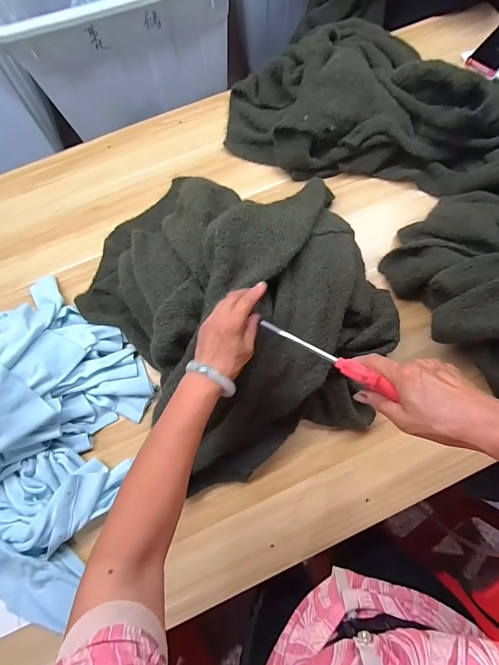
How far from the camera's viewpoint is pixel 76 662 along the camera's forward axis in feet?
0.737

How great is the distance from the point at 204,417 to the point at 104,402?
0.309 m

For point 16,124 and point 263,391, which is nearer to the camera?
point 263,391

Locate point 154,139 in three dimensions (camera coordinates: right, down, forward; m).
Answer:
(-0.221, -0.449, 0.751)

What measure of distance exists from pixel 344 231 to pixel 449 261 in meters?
0.189

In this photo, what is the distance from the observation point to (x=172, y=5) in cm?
89.3

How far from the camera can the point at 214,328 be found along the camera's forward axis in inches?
16.18

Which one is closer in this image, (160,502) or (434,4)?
(160,502)

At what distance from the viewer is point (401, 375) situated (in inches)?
12.40

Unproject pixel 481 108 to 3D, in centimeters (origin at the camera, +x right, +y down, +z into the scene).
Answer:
(44.0, -42.6, 61.3)

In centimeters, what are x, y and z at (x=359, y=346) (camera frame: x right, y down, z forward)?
(18.7, 2.4, 54.6)

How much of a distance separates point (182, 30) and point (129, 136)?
19.24 inches

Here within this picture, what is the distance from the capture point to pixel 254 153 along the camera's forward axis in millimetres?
738

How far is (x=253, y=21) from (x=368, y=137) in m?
1.067

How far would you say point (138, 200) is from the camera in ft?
2.397

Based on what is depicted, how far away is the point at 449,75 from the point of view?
0.607 metres

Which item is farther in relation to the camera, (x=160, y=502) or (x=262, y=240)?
(x=262, y=240)

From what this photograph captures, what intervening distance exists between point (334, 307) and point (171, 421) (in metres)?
0.301

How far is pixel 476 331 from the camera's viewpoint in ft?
1.680

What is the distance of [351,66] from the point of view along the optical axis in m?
0.635

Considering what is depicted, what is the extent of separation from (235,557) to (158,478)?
0.314 metres

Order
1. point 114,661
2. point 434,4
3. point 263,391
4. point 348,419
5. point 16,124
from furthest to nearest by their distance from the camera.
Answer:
point 16,124 > point 434,4 > point 348,419 > point 263,391 > point 114,661

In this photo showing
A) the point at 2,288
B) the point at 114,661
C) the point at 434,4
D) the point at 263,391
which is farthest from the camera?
the point at 434,4
